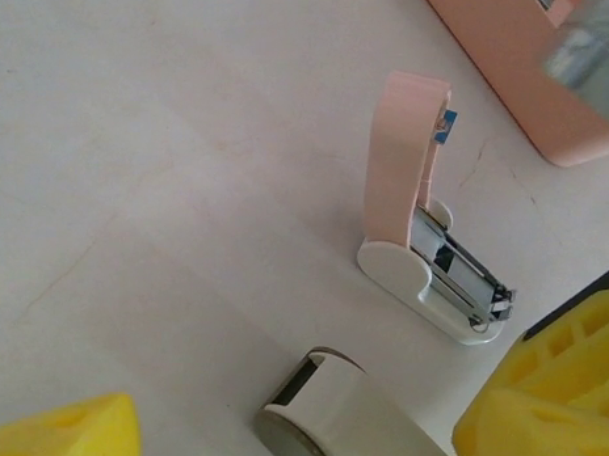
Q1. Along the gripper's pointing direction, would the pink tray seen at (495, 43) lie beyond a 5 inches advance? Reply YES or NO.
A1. YES

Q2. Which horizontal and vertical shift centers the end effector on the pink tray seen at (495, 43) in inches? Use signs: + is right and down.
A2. [+3.5, -1.8]

